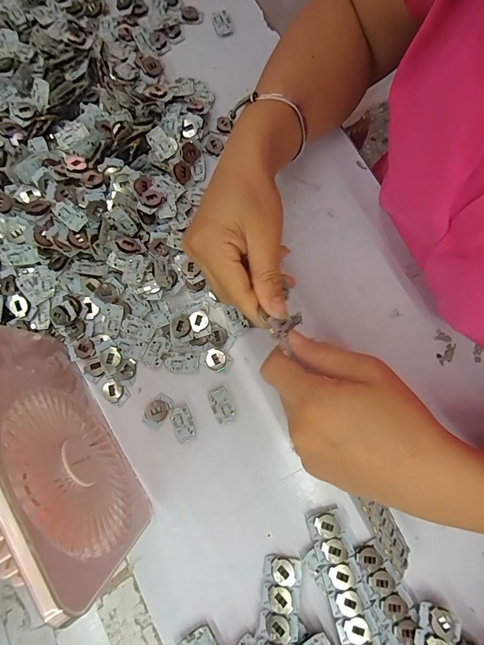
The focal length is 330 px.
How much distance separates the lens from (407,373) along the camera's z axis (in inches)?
11.60

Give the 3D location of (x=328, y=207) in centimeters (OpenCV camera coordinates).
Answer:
(8.6, -11.4, 32.5)

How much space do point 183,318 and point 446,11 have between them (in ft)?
0.91

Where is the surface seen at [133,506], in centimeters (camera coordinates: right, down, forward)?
(-8.4, 14.3, 25.4)

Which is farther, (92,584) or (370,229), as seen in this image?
(370,229)

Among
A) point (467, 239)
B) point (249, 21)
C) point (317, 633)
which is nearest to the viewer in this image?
point (467, 239)

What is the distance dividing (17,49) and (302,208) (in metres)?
0.34

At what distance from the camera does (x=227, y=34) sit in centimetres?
35.7

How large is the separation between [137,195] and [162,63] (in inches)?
6.39

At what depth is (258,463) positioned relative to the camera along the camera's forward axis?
0.29 metres

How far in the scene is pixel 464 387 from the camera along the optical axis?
29.3cm

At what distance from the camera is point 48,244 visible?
29.3 centimetres

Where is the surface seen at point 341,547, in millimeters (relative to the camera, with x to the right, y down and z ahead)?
(79, 181, 263)

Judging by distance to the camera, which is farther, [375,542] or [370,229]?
[370,229]

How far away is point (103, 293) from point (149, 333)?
55mm

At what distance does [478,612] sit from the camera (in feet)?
0.86

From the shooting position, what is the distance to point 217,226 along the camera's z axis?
0.717 feet

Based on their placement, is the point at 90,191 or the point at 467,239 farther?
the point at 90,191

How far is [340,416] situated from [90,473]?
0.563 feet

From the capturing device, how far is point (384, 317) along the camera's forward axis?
305 mm

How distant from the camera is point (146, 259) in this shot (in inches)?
11.63

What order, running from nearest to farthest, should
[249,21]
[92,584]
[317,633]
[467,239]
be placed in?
[92,584]
[467,239]
[317,633]
[249,21]

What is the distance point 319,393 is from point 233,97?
31.9 centimetres
